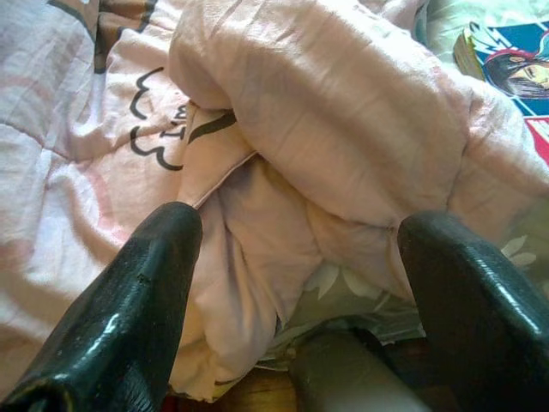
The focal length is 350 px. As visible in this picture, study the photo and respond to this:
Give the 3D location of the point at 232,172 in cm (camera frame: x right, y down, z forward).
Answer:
(-2.8, -2.2, 23.3)

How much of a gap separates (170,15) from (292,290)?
29.7 centimetres

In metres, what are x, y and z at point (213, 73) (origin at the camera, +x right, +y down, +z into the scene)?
(-0.034, -0.073, 0.192)

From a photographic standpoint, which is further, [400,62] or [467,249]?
[400,62]

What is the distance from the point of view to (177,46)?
0.671ft

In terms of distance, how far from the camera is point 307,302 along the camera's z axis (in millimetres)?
261

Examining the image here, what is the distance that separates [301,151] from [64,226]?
0.579ft

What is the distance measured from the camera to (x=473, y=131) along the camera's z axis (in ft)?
0.55

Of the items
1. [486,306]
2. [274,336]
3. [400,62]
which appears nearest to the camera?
[486,306]

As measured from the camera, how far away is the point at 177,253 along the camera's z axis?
8.0 cm

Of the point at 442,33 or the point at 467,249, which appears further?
the point at 442,33

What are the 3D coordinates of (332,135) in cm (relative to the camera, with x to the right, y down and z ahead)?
(3.2, -3.8, 18.7)

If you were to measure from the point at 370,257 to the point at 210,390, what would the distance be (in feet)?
0.46

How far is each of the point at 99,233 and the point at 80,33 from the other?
19.5cm

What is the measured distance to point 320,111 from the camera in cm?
18.3

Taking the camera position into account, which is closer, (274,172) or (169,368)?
(169,368)

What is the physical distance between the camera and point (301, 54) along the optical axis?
0.17m

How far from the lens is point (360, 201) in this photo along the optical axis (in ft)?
0.66

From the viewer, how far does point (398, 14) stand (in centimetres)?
25.3

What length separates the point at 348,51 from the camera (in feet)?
0.56

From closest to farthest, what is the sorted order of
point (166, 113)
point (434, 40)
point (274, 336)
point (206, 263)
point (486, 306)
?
point (486, 306), point (206, 263), point (274, 336), point (166, 113), point (434, 40)

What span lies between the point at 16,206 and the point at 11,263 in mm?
39

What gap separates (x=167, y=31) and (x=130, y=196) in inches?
7.06
